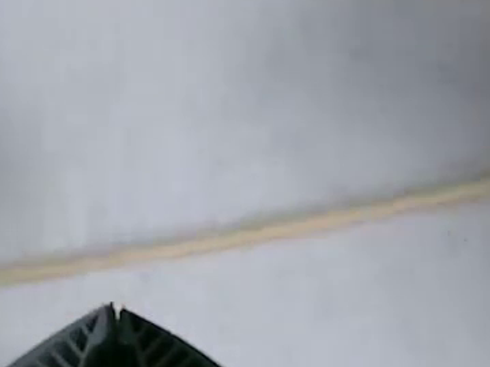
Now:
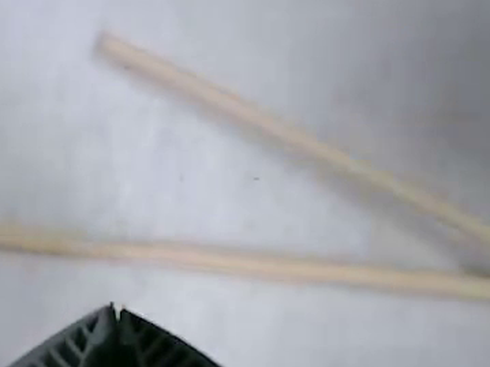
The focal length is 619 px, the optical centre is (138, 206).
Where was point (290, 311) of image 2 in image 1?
[277, 260]
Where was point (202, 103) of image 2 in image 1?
[153, 115]
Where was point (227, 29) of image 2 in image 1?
[153, 46]
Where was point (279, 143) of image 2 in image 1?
[226, 129]
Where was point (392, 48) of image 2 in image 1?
[297, 16]
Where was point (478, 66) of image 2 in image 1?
[376, 7]
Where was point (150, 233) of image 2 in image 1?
[147, 234]
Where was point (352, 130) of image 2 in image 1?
[284, 98]
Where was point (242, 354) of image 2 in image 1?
[249, 304]
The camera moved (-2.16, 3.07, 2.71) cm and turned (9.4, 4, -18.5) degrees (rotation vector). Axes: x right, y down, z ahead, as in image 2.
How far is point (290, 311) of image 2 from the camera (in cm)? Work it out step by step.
In image 1: (277, 260)
Lens distortion: small
With the camera's turn undone = (277, 260) rotated by (-9.4, -4, 18.5) degrees = (196, 398)
Parallax in x = 196 - 290 = -94 px
Pixels from centre = 196 - 138 = 58 px
Depth = (focal length × move right - pixels from centre × move ahead) / parallax = (619 × (-2.16) - 58 × 2.71) / (-94) = (-1337.04 - 157.18) / (-94) = -1494.22 / (-94) = 15.9 cm
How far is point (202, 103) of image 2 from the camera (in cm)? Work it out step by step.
In image 1: (153, 115)
Lens distortion: small
With the camera's turn undone = (153, 115) rotated by (-9.4, -4, 18.5) degrees = (122, 218)
Parallax in y = 218 - 103 = 115 px
Pixels from centre = 218 - 206 = 12 px
Depth = (focal length × move down - pixels from centre × move ahead) / parallax = (619 × 3.07 - 12 × 2.71) / 115 = (1900.33 - 32.52) / 115 = 1867.81 / 115 = 16.2 cm
